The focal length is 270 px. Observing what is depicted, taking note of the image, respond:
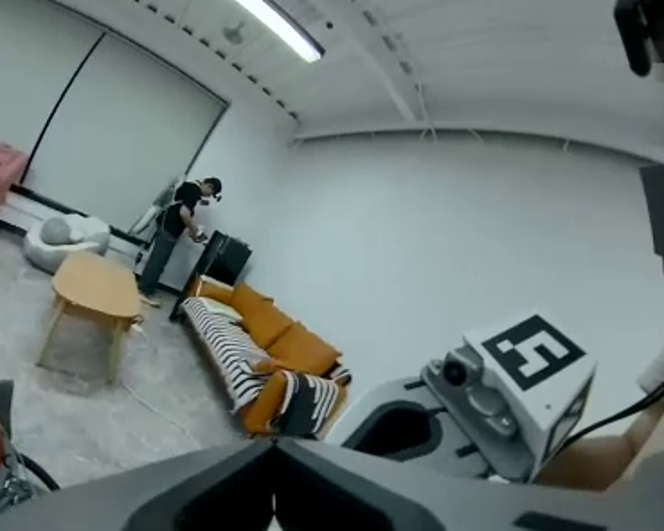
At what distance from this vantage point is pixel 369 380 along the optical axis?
173.6cm

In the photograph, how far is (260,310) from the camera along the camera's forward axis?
2.352 meters

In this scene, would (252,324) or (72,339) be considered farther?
(252,324)

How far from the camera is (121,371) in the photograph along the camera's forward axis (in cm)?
124.4

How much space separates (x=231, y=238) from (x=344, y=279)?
1392 mm

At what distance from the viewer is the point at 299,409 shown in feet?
4.606

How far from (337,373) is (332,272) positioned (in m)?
0.881

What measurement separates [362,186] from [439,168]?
72.4cm

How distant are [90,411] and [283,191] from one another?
310.5 centimetres

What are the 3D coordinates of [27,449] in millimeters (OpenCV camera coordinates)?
(-1089, 652, 454)

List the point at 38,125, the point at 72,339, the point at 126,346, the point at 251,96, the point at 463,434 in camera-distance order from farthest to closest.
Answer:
the point at 251,96, the point at 38,125, the point at 126,346, the point at 72,339, the point at 463,434

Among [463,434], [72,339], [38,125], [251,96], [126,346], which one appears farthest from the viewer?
[251,96]

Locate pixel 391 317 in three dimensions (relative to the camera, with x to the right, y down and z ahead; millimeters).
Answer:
(411, 348, 1865)

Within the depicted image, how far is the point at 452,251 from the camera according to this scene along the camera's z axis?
6.002 feet

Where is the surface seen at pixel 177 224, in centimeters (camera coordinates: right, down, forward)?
(-170.7, -51.9, 274.9)

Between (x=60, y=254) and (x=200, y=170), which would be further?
(x=200, y=170)

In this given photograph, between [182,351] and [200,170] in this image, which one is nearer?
[182,351]

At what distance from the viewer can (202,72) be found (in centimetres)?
275.2

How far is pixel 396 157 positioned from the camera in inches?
99.14

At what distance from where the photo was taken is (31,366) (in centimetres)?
77.7

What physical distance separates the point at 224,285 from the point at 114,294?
138.7cm

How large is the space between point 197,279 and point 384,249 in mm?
1764

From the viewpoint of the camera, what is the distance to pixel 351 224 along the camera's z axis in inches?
97.64
